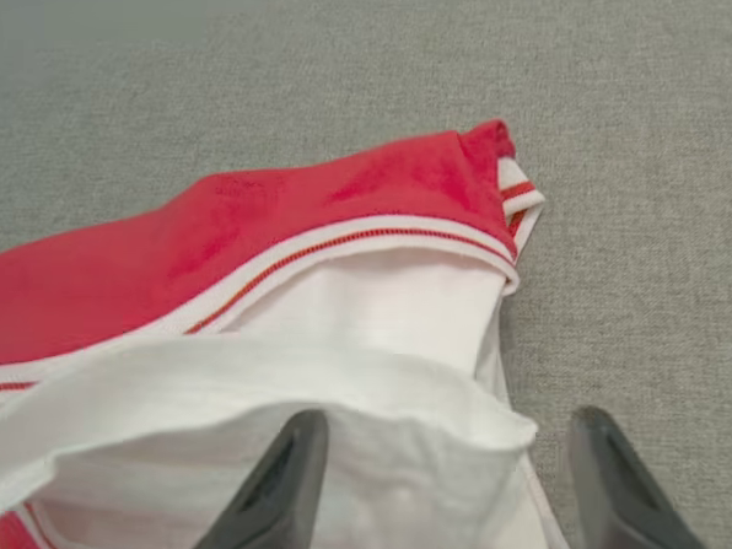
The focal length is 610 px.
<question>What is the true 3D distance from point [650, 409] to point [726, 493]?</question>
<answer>about 2.9 cm</answer>
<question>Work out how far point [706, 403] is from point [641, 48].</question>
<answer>about 15.5 cm</answer>
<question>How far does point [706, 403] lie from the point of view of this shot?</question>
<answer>about 15.2 cm</answer>
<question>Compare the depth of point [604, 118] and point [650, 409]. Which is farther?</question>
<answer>point [604, 118]</answer>
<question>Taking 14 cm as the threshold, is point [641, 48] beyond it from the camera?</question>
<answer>yes</answer>
